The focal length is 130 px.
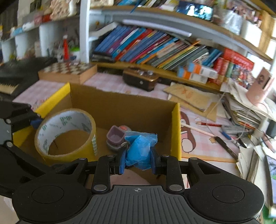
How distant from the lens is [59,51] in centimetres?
66.6

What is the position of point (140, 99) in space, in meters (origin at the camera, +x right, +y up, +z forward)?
(0.004, 0.038, 0.240)

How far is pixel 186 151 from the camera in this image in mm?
295

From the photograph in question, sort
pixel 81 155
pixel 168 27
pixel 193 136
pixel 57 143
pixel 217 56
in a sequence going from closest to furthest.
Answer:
pixel 81 155 → pixel 57 143 → pixel 193 136 → pixel 168 27 → pixel 217 56

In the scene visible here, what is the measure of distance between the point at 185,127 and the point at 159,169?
0.953 ft

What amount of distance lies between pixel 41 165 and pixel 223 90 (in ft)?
1.900

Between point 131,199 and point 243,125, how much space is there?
1.682 feet

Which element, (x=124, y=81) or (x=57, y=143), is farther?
(x=124, y=81)

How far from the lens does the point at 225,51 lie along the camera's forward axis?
0.474 metres

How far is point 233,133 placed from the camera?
35.1 centimetres

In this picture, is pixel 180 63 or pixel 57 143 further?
pixel 180 63

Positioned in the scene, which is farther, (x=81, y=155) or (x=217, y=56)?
(x=217, y=56)

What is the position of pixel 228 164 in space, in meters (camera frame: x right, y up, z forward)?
(0.240, -0.121, 0.268)

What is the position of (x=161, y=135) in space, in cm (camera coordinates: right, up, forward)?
(5.0, -3.7, 28.1)

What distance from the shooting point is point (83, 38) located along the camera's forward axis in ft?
1.568

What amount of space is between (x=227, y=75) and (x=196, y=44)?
22.3 cm

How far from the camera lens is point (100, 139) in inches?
11.42

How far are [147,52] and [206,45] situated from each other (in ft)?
0.986

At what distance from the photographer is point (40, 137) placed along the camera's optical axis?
13.6 cm

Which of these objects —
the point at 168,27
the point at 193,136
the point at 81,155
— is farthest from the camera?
the point at 168,27

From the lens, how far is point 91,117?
0.555ft

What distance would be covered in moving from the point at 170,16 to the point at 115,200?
610 millimetres

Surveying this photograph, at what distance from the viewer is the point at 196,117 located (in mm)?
398
